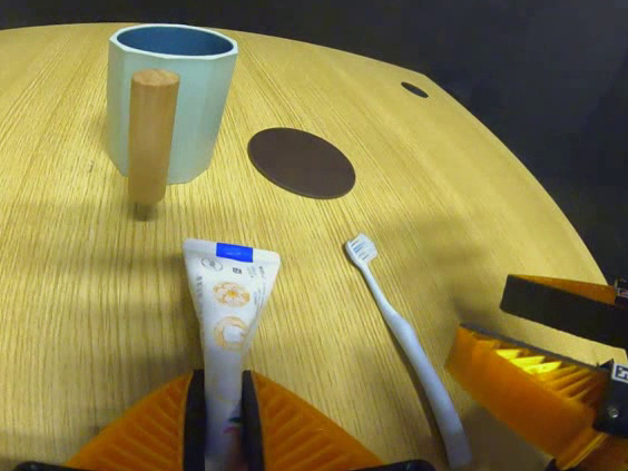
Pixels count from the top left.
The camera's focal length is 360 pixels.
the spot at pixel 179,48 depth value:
21.4 centimetres.
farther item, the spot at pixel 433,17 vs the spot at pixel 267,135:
The spot at pixel 433,17.
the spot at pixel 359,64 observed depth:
60.6 centimetres.
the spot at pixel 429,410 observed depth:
19.3 centimetres.
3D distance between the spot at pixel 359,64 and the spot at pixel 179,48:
48.4 centimetres.
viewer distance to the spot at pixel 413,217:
31.3 centimetres.
